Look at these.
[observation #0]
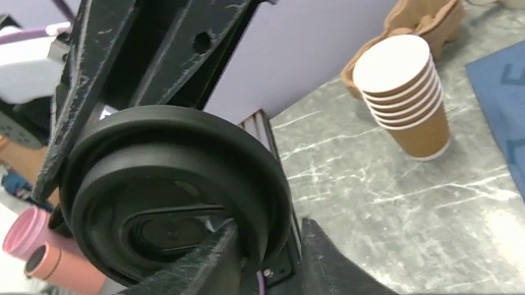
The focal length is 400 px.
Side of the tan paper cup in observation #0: right.
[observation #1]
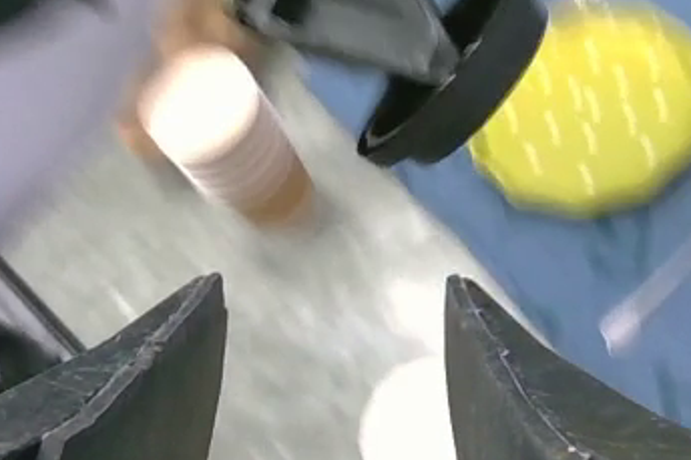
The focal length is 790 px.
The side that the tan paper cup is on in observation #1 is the left.
